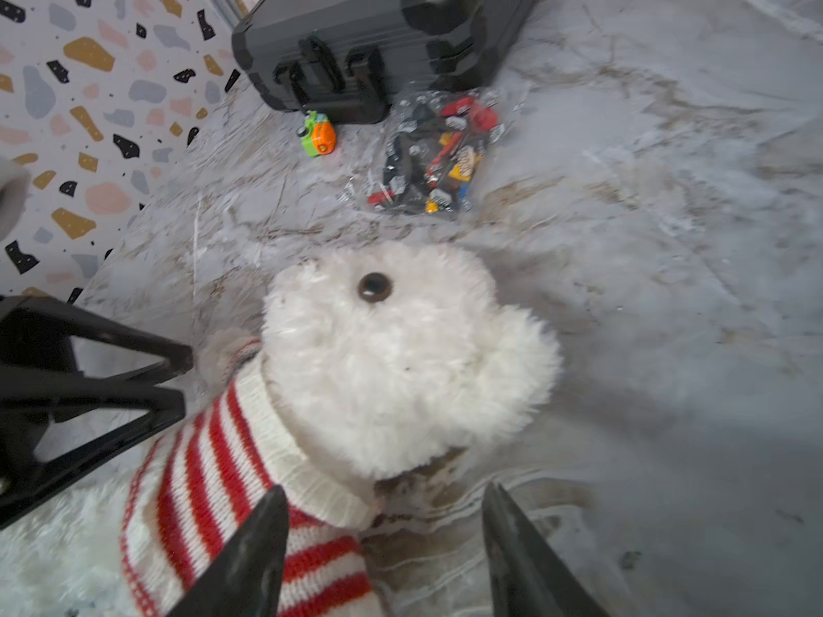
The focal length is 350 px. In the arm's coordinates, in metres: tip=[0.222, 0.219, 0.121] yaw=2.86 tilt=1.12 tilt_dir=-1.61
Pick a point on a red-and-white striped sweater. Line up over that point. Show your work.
Red-and-white striped sweater: at (209, 470)
Where the gripper would land: (478, 524)
Offset right in the image ≈ -0.095 m
Offset up in the image ≈ 0.019 m
Image right, in the arm's axes = (cos(yaw), sin(yaw)) = (cos(2.86), sin(2.86)) = (-0.961, 0.278)
Image up, in the arm's axes = (-sin(yaw), cos(yaw)) = (-0.278, -0.961)
Move = offset right × image right + offset up × image up = -0.095 × (-0.961, 0.278) + 0.019 × (-0.278, -0.961) = (0.086, -0.045) m
Target = tip + move = (0.222, 0.219) + (0.086, -0.045) = (0.308, 0.174) m
Length of the move = √(0.086² + (-0.045)²) = 0.097 m
Lined up before the move (within 0.02 m)? 0.097 ≥ 0.02, so no
